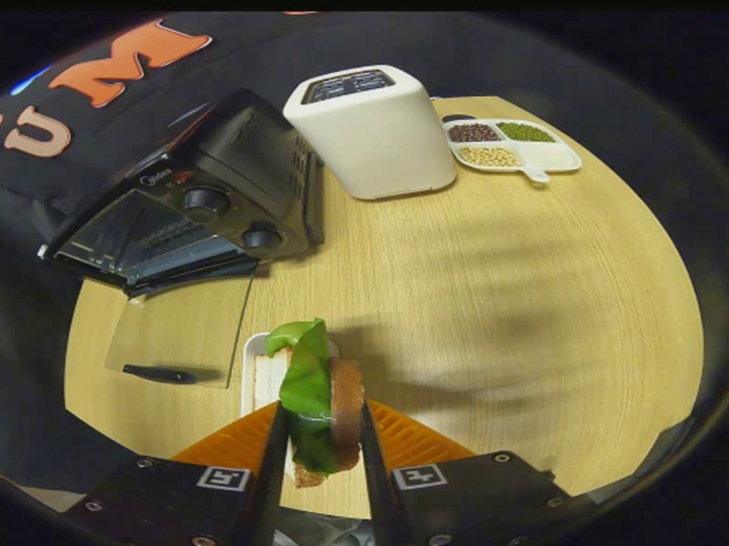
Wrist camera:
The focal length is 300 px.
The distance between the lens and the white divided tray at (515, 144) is 271 mm.
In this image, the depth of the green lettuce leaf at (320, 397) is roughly 124 mm.
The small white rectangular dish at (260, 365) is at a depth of 219 mm.
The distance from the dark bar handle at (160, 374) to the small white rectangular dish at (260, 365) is 161 mm.
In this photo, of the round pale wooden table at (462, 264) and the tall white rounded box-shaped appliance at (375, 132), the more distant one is the round pale wooden table.
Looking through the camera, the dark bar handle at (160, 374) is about 265 mm away.
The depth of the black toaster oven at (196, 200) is 187 mm.
